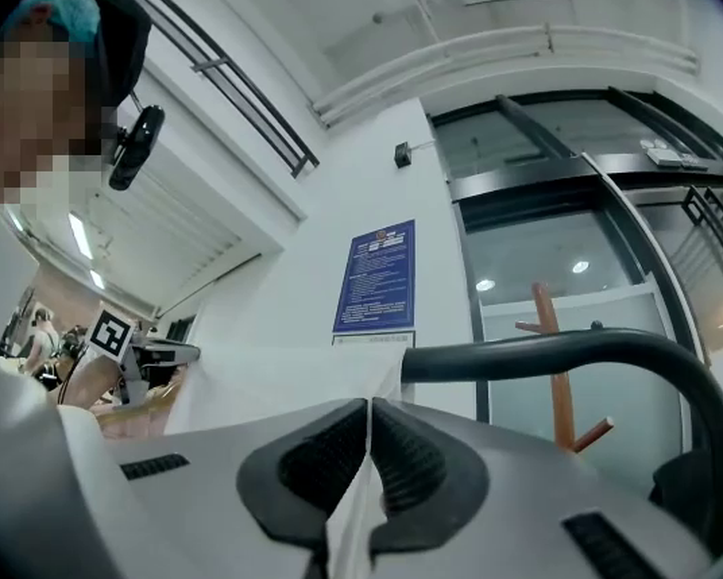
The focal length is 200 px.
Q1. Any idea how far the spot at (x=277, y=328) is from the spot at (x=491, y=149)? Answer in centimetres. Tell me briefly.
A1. Best guess: 223.3 centimeters.

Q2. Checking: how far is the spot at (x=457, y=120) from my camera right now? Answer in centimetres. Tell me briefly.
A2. It's 202.3 centimeters away.

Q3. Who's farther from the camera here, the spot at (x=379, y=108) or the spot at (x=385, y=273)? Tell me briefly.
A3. The spot at (x=379, y=108), it's more distant.

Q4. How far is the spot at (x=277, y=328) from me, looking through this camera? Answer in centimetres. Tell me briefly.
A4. About 92.7 centimeters.

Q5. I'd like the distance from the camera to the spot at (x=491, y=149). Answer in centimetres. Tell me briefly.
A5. Approximately 146.6 centimeters.

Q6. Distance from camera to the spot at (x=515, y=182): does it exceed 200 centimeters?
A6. No.

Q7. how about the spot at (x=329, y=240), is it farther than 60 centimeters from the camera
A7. Yes.

